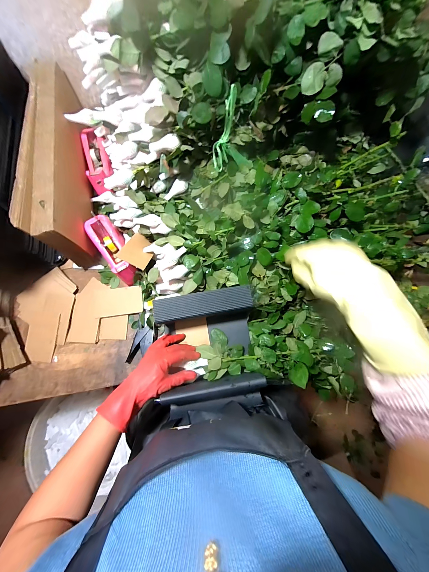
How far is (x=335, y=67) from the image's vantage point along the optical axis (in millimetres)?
439

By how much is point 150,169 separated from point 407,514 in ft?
2.34

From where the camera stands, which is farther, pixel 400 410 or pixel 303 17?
pixel 303 17

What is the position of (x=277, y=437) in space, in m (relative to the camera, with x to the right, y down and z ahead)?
(0.083, 0.200, 0.267)

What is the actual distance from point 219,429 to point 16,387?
2.073 feet

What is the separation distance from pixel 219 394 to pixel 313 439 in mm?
1211

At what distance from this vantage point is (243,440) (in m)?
0.26

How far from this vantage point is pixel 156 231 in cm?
57.8

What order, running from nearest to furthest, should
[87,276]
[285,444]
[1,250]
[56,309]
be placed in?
1. [285,444]
2. [1,250]
3. [56,309]
4. [87,276]

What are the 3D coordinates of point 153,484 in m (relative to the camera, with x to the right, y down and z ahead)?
(-0.067, 0.219, 0.224)

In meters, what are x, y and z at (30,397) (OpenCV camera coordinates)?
(-0.508, 0.309, 0.560)

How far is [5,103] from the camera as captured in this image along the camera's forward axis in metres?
0.50

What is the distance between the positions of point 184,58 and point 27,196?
459mm

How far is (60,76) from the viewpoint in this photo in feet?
1.90

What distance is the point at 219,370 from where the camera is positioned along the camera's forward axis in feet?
1.53

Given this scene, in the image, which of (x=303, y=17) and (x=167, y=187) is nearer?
(x=303, y=17)

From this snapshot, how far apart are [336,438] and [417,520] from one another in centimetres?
143.8

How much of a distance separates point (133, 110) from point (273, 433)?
0.76 meters

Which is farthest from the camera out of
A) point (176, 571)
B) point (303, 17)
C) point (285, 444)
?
point (303, 17)

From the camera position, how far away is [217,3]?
1.203 feet

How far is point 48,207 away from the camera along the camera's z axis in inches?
17.76

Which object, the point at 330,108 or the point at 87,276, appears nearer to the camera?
the point at 330,108

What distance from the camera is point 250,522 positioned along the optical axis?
0.18m
